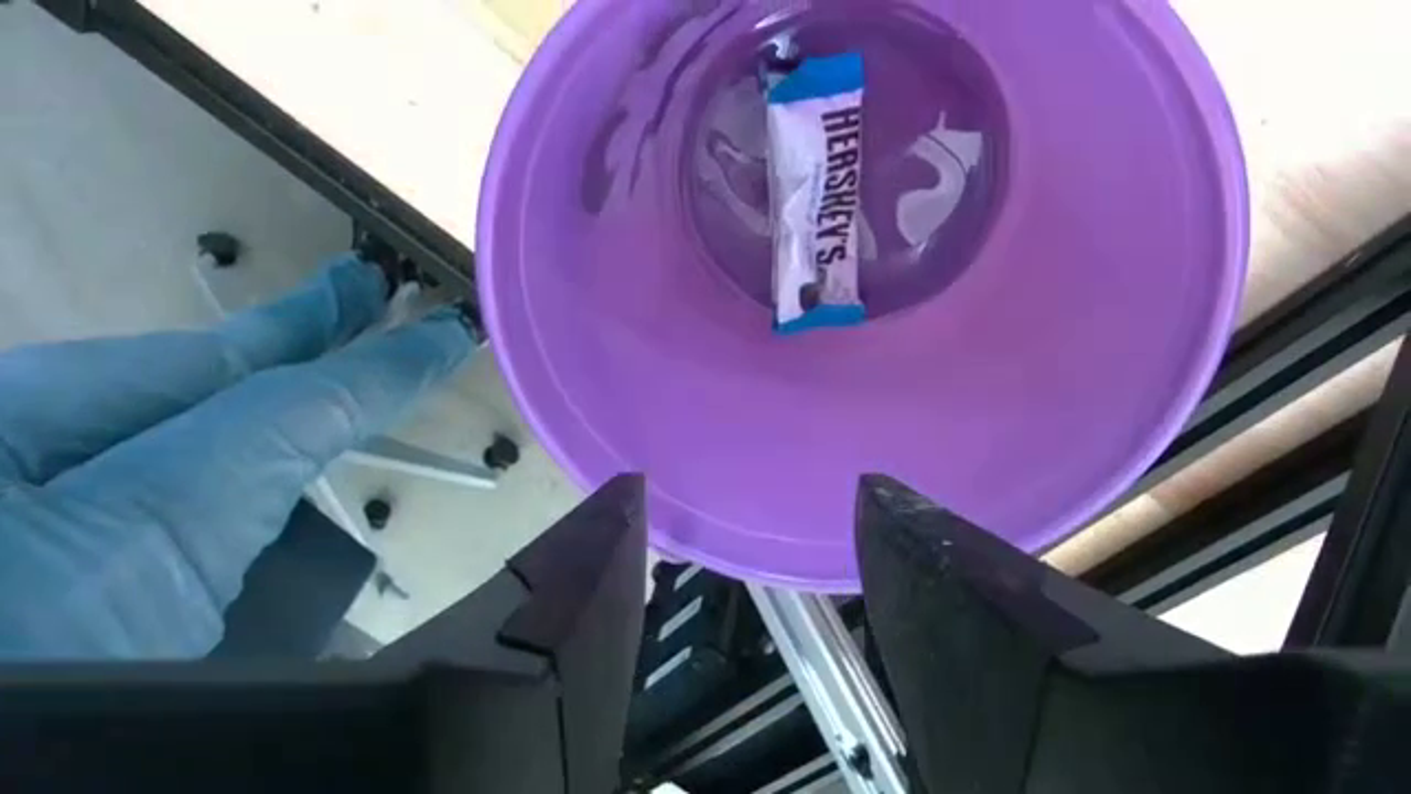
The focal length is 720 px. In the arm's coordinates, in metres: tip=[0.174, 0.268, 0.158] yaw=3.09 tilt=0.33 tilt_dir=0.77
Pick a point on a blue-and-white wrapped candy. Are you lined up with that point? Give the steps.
Blue-and-white wrapped candy: pixel (814, 188)
Where the gripper would land: (840, 201)
Offset right in the image: about -0.008 m
Offset up in the image: about 0.005 m
Image right, in the arm's axes = (cos(yaw), sin(yaw)) = (cos(3.09), sin(3.09)) = (-0.999, 0.052)
Image up, in the arm's axes = (-sin(yaw), cos(yaw)) = (-0.052, -0.999)
Move = offset right * image right + offset up * image up = -0.008 * (-0.999, 0.052) + 0.005 * (-0.052, -0.999) = (0.008, -0.005) m
New position = tip + move = (0.174, 0.268) + (0.008, -0.005) = (0.182, 0.263) m
Distance to move = sqrt(0.008^2 + (-0.005)^2) = 0.009 m
Lined up (within 0.02 m)? 0.009 < 0.02, so yes
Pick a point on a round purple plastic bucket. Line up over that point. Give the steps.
Round purple plastic bucket: pixel (1103, 442)
Where the gripper would land: (840, 201)
Offset right in the image: about 0.064 m
Offset up in the image: about -0.018 m
Image right, in the arm's axes = (cos(yaw), sin(yaw)) = (cos(3.09), sin(3.09)) = (-0.999, 0.052)
Image up, in the arm's axes = (-sin(yaw), cos(yaw)) = (-0.052, -0.999)
Move = offset right * image right + offset up * image up = 0.064 * (-0.999, 0.052) + (-0.018) * (-0.052, -0.999) = (-0.063, 0.021) m
New position = tip + move = (0.174, 0.268) + (-0.063, 0.021) = (0.111, 0.289) m
Distance to move = sqrt((-0.063)^2 + 0.021^2) = 0.066 m
Already lined up (within 0.02 m)? 0.066 >= 0.02, so no
